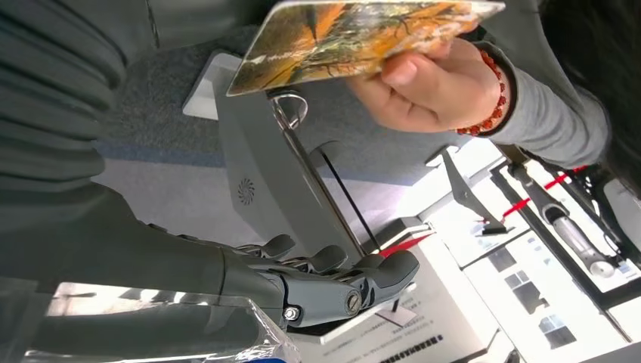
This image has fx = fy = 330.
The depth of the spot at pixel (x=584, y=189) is 5 feet.
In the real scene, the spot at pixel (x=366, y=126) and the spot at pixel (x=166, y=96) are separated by 5 feet, point to point.
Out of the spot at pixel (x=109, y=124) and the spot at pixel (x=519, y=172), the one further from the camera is the spot at pixel (x=519, y=172).
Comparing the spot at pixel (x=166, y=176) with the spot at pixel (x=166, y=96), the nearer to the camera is the spot at pixel (x=166, y=96).
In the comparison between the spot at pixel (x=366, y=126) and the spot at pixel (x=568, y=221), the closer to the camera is the spot at pixel (x=568, y=221).
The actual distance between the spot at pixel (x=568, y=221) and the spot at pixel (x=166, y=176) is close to 6 feet.
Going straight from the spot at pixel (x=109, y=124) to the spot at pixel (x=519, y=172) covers 6 feet.
